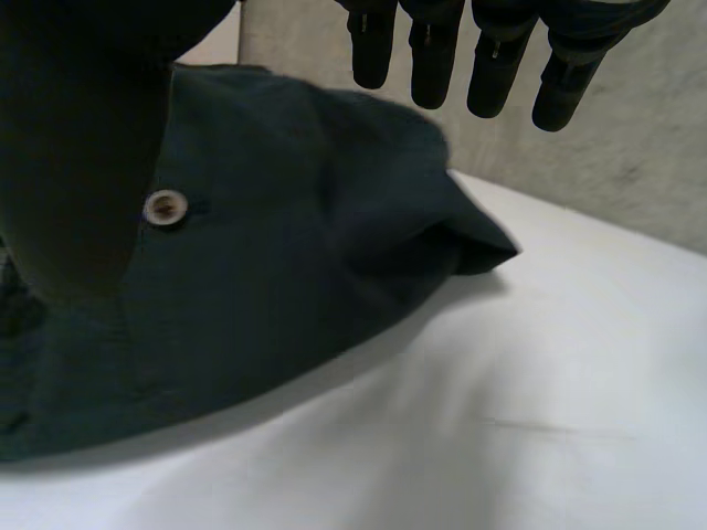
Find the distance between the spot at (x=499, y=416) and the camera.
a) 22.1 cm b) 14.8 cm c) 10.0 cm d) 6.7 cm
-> a) 22.1 cm
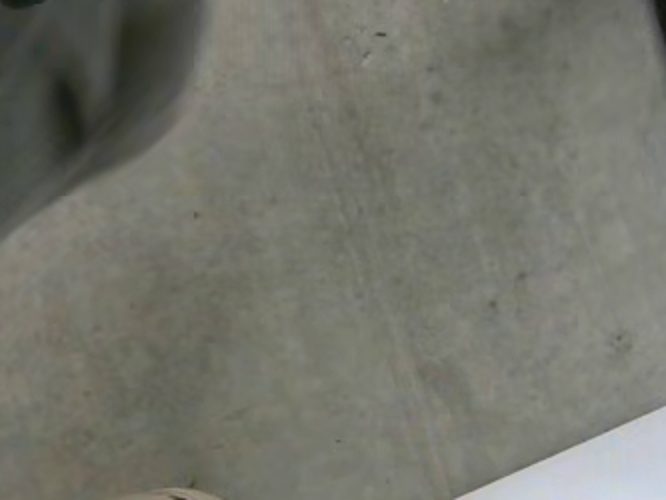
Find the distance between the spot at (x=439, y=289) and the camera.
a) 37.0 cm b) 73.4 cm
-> b) 73.4 cm
